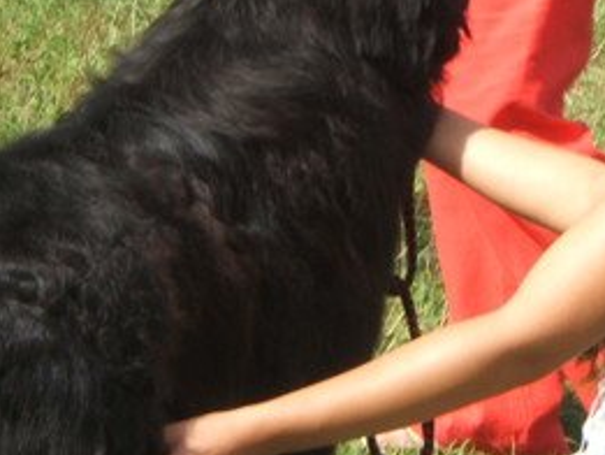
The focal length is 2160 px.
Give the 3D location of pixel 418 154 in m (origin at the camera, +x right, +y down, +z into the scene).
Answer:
(0.16, -0.10, 3.00)

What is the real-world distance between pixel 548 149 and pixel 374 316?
379 millimetres

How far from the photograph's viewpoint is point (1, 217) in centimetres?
249

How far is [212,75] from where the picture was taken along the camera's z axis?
2.75m

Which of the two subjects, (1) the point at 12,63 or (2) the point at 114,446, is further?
(1) the point at 12,63

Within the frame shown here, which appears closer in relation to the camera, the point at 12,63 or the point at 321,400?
the point at 321,400

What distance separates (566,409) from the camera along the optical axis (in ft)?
15.3

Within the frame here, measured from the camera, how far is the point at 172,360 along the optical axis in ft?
8.48

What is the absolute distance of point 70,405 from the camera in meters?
2.40

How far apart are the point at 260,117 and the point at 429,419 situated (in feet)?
1.42

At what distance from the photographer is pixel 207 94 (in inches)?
107

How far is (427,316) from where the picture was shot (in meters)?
4.97

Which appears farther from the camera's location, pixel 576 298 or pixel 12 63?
pixel 12 63

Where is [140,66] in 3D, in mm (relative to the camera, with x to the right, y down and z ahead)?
(-210, -209, 2805)

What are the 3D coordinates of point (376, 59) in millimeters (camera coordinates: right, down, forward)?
(97, -221, 2835)

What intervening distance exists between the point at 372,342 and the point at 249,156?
45cm

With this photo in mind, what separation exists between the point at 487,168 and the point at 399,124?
22 cm

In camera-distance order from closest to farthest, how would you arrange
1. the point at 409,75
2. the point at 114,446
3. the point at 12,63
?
the point at 114,446 < the point at 409,75 < the point at 12,63

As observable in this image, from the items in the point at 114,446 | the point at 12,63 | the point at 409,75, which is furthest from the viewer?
the point at 12,63

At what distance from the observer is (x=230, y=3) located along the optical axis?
283 centimetres

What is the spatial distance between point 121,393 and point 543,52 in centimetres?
193

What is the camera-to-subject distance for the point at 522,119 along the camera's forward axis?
164 inches

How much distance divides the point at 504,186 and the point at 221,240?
0.58m
